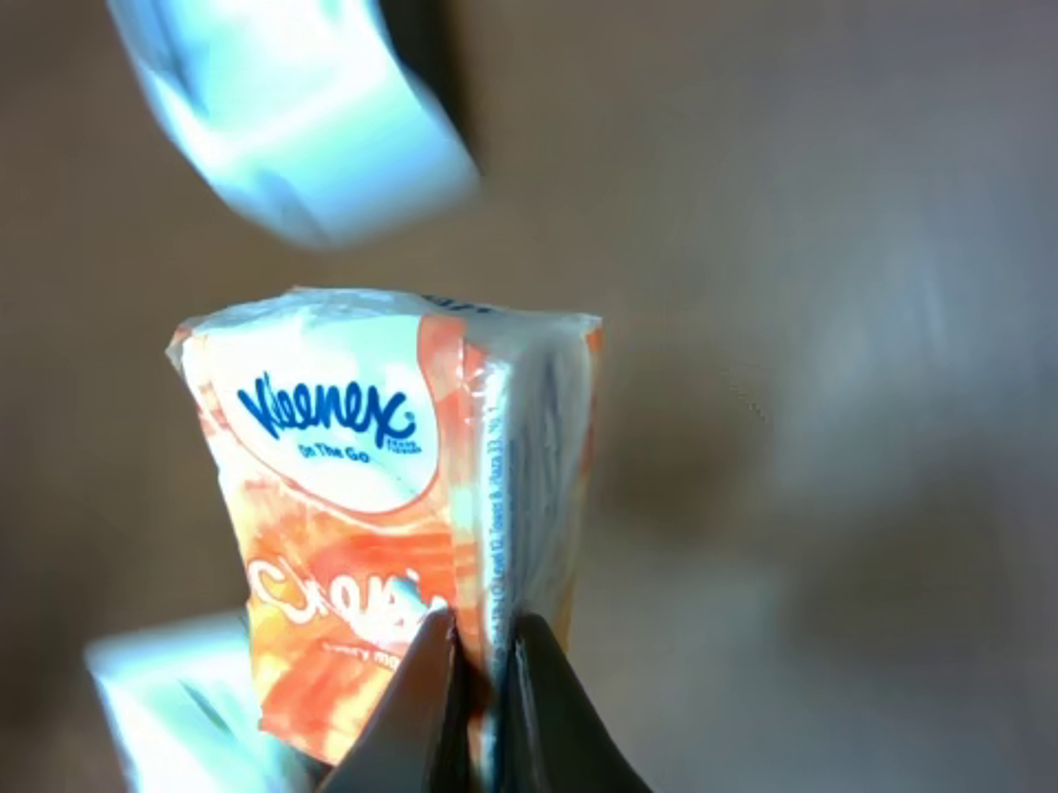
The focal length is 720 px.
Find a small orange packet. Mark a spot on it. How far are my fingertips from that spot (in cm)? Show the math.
Where the fingertips would meet: pixel (483, 656), depth ≈ 9.5 cm
Small orange packet: pixel (395, 406), depth ≈ 8.8 cm
Forward = object depth - fingertip depth = 8.8 - 9.5 = -0.7 cm
Right of the fingertips ≈ -1.1 cm
Down from the fingertips ≈ -3.3 cm
Distance = sqrt(forward^2 + right^2 + down^2) = sqrt((-0.7)^2 + (-1.1)^2 + (-3.3)^2) = 3.5 cm
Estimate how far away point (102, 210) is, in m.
0.386
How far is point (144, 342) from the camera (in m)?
0.357
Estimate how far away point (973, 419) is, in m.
0.180
